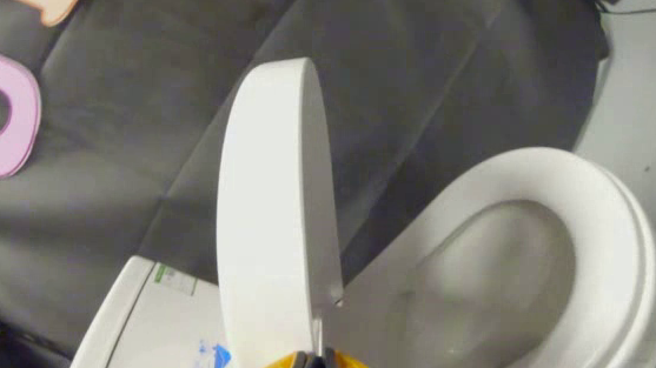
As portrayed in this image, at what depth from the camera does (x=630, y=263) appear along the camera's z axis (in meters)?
0.195

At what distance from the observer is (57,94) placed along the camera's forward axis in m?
0.570

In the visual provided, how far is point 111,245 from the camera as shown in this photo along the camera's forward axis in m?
0.662

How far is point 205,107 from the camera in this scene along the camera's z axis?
0.653 metres

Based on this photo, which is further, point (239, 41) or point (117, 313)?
point (239, 41)

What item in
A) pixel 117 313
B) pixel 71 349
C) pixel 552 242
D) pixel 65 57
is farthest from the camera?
pixel 71 349

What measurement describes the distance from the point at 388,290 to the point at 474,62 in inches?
22.52

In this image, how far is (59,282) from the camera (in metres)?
0.639

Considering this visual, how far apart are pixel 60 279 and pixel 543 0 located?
129.4 centimetres

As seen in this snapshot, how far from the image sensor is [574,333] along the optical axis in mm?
207

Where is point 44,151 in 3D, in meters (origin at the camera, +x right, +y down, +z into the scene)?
(-0.541, -0.082, 0.592)

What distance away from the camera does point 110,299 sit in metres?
0.406

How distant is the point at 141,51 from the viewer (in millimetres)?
594

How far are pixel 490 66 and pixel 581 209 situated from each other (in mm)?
588

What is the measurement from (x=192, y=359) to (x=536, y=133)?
84.0cm

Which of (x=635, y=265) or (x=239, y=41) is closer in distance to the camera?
(x=635, y=265)

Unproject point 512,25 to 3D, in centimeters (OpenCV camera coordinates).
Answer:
(40.8, -41.0, 71.9)
